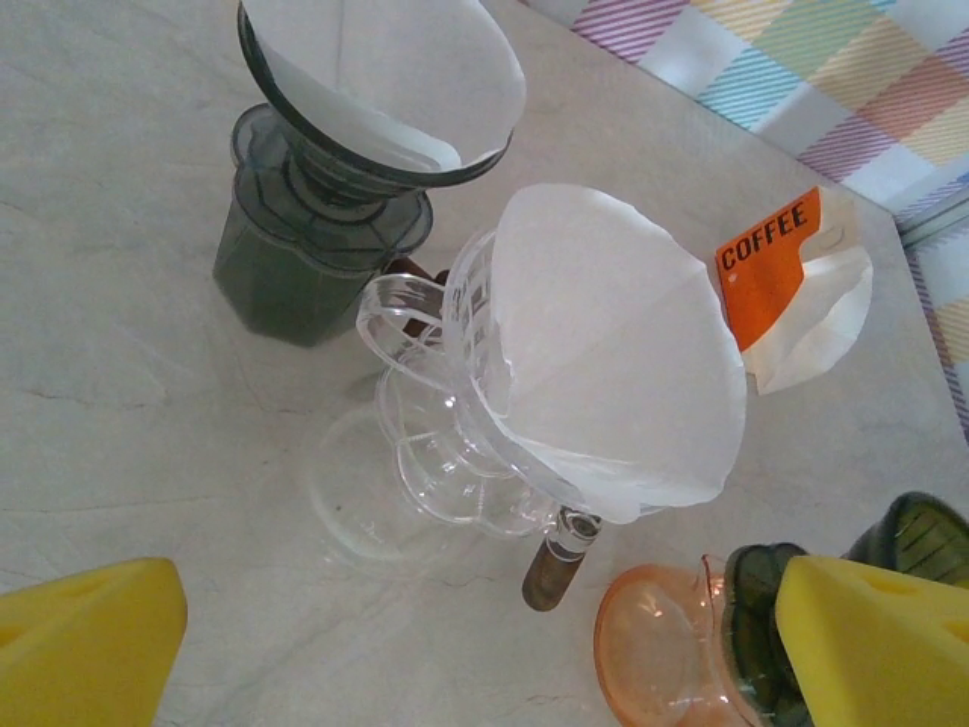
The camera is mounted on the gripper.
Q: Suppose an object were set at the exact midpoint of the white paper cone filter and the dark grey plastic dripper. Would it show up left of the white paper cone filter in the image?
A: yes
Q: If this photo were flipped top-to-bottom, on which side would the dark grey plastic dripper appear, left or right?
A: left
